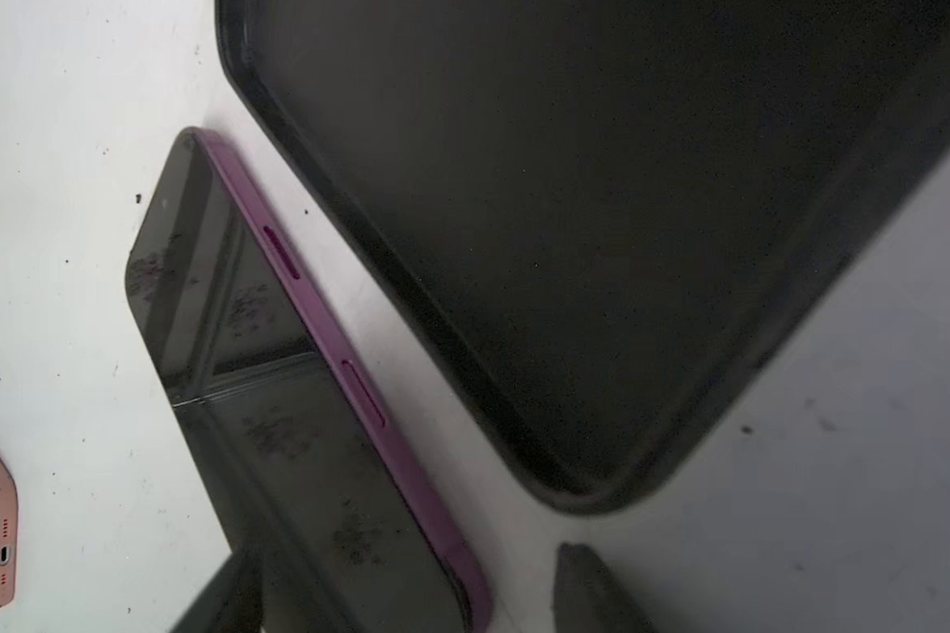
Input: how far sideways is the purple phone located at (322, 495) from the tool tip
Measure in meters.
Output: 0.022 meters left
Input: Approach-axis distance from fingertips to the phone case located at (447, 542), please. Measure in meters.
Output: about 0.014 meters
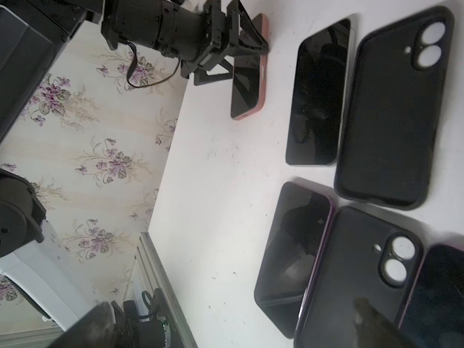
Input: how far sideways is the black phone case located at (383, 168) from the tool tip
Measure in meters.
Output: 0.133 meters right
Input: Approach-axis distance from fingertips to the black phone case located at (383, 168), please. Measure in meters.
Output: about 0.132 meters
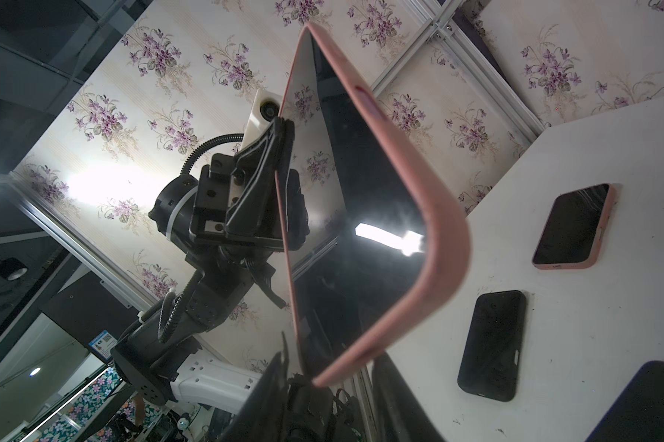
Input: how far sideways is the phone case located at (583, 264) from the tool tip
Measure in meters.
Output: 0.340 meters right
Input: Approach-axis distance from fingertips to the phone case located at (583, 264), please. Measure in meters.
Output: about 0.211 meters
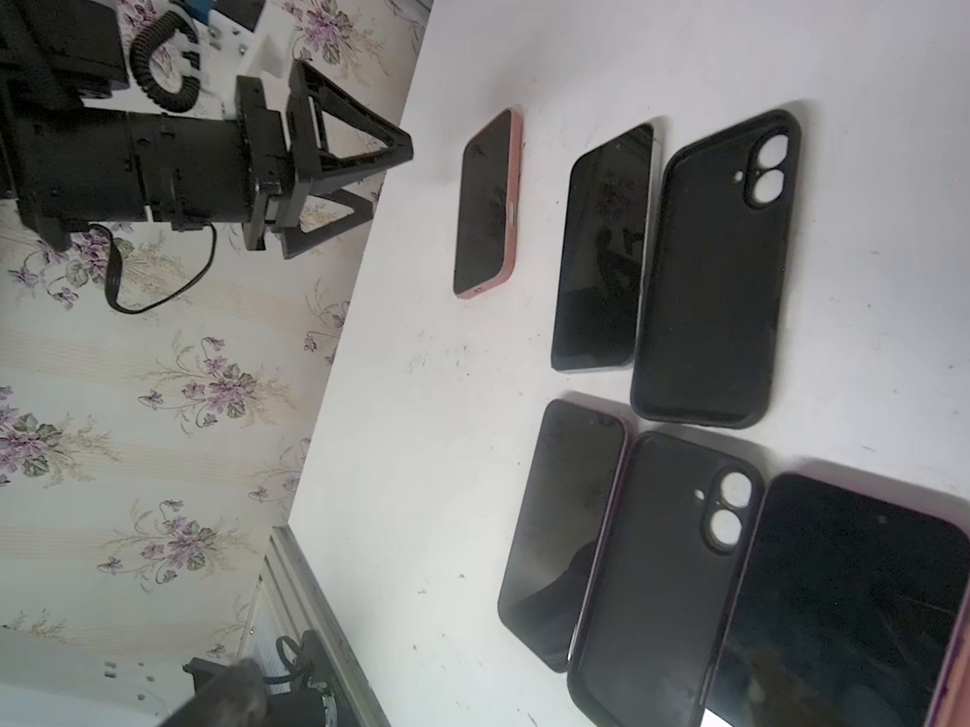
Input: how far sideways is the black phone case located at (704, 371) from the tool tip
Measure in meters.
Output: 0.108 meters right
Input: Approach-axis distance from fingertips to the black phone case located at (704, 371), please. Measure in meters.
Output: about 0.178 meters
